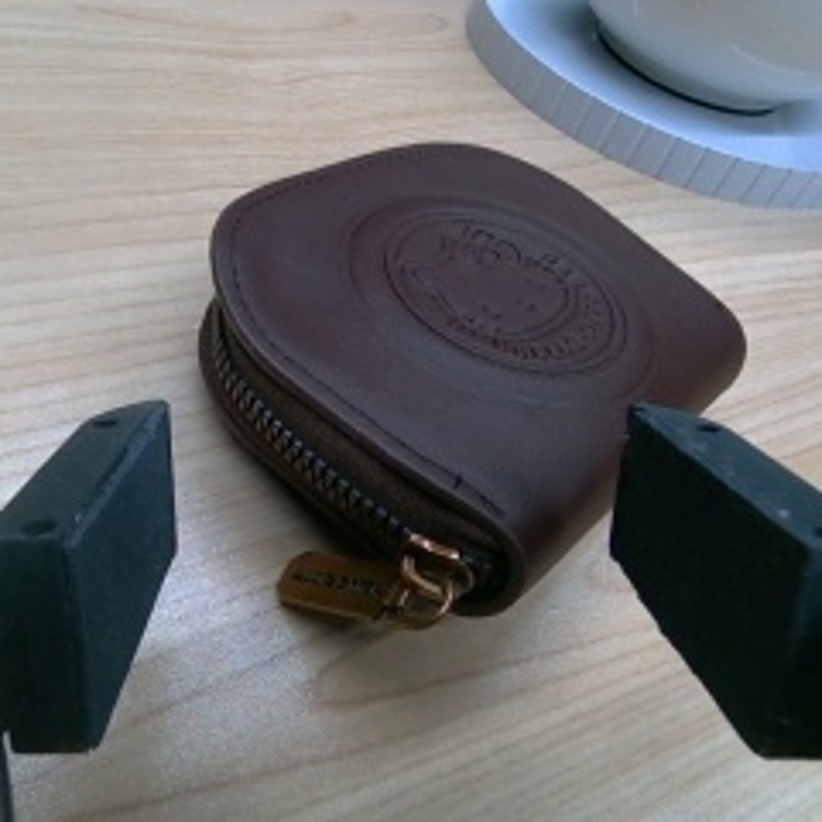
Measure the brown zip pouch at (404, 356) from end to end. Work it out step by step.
Physical size: about 8.5 cm
Edge pixels: (243, 199), (584, 531)
Size in pixels = sqrt((584 - 243)^2 + (531 - 199)^2) = 476 px
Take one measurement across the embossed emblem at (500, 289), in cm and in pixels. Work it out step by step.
Physical size: about 4.8 cm
Edge pixels: (388, 245), (620, 338)
Size in pixels = sqrt((620 - 388)^2 + (338 - 245)^2) = 250 px
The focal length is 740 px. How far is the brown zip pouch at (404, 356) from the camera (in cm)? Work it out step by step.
Distance from the camera = focal length * physical size / size in pixels = 740 * 8.5 / 476 = 13.2 cm
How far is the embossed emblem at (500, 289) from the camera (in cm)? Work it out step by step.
Distance from the camera = focal length * physical size / size in pixels = 740 * 4.8 / 250 = 14.2 cm
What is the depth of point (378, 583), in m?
0.12
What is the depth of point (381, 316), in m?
0.13
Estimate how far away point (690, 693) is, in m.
0.13
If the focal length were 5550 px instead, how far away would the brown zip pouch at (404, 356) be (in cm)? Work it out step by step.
Distance from the camera = focal length * physical size / size in pixels = 5550 * 8.5 / 476 = 99.1 cm
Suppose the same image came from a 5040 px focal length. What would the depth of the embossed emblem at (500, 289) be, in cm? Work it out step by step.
Distance from the camera = focal length * physical size / size in pixels = 5040 * 4.8 / 250 = 96.8 cm
